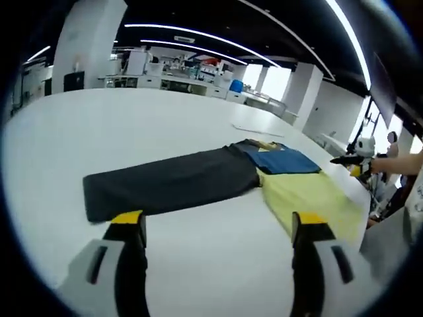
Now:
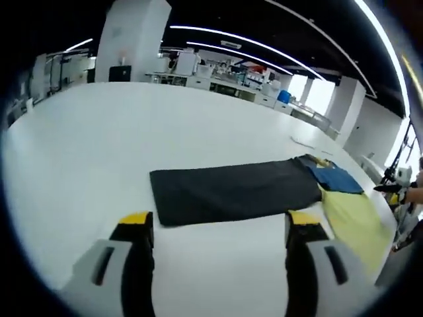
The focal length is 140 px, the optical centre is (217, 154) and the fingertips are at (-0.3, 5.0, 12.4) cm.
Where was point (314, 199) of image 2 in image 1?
[250, 185]
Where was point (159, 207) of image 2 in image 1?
[88, 208]
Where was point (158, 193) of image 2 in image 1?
[88, 196]
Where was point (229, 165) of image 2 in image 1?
[153, 161]
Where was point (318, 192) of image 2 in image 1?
[254, 177]
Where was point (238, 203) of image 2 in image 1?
[161, 197]
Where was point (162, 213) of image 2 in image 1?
[91, 212]
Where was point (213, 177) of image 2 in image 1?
[139, 174]
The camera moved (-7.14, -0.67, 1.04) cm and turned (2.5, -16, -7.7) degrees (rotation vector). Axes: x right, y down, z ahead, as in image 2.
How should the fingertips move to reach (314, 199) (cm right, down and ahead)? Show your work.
In image 1: (250, 185)
Lens distortion: too large to triangulate
Depth by eye ≈ 21.5 cm
Right of the camera ≈ 19.2 cm
Down from the camera ≈ 8.7 cm
From the fingertips = (right, down, depth) − fingertips = (19.2, 8.7, 21.5) − (-0.3, 5.0, 12.4) = (19.5, 3.7, 9.1) cm
Would closing now pinch that exact spot? no
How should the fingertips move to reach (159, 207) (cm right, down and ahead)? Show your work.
In image 1: (88, 208)
Lens distortion: too large to triangulate
Depth by eye ≈ 14.4 cm
Right of the camera ≈ -6.8 cm
Down from the camera ≈ 6.1 cm
From the fingertips = (right, down, depth) − fingertips = (-6.8, 6.1, 14.4) − (-0.3, 5.0, 12.4) = (-6.5, 1.1, 2.0) cm
Would closing now pinch that exact spot? no
